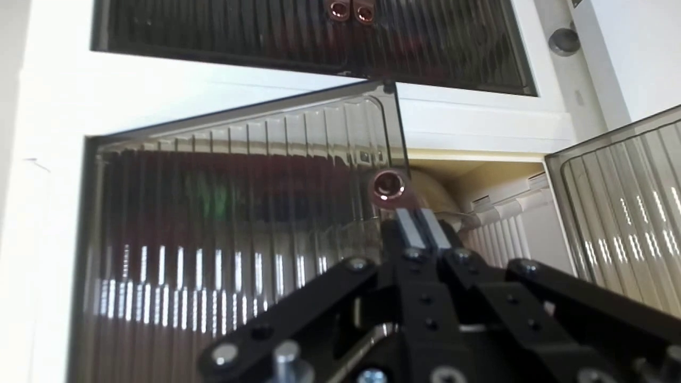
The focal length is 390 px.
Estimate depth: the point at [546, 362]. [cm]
About 7.6 centimetres.
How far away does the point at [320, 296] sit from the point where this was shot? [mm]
Somewhere near 106 millimetres.
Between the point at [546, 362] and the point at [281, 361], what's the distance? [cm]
Roughly 5.4 centimetres in a straight line.
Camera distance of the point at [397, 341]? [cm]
9.4 centimetres or so.
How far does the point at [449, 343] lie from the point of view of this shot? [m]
I'd say 0.082 metres.
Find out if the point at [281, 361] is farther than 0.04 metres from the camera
yes
